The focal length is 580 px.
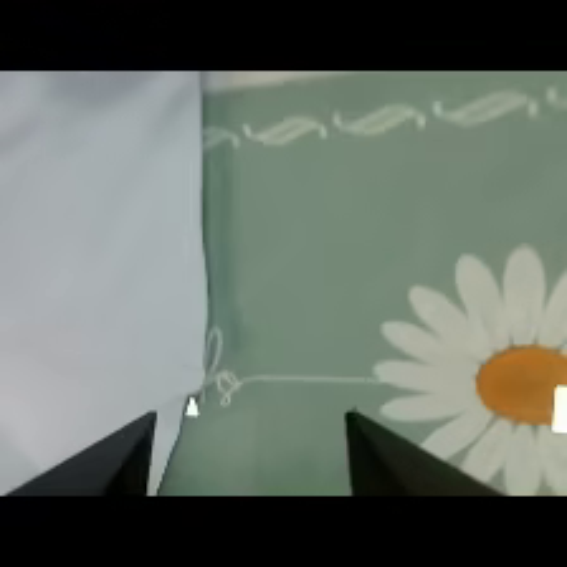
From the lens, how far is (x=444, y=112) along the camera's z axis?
21.4cm

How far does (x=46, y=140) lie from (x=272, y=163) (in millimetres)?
111

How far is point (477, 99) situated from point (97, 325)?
212 millimetres

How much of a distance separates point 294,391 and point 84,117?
0.163 meters

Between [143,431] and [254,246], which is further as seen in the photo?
[254,246]

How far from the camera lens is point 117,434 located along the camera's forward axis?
17.3 cm

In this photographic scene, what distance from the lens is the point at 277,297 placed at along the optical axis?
0.270 meters

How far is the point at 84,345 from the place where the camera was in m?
0.324

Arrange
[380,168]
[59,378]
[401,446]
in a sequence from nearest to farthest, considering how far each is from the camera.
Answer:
[401,446] → [380,168] → [59,378]

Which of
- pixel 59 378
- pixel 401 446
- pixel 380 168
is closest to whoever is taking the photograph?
pixel 401 446

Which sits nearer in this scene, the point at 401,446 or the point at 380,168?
the point at 401,446

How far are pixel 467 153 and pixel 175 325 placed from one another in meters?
0.157

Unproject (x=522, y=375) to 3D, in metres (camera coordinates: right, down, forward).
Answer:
(0.117, 0.026, 0.246)

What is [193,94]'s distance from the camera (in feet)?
0.791

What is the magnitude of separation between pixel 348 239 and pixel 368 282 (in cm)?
2.1

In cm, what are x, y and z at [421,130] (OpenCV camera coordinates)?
(6.6, -7.0, 21.9)

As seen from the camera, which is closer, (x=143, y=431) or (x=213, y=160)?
(x=143, y=431)

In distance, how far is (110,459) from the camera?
0.152m

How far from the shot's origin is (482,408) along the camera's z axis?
0.851 ft

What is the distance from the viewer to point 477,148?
215 millimetres

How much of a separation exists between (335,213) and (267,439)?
13.0cm

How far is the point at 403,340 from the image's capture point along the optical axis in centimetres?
25.7

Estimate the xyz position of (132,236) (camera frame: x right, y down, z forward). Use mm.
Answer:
(-55, -38, 283)
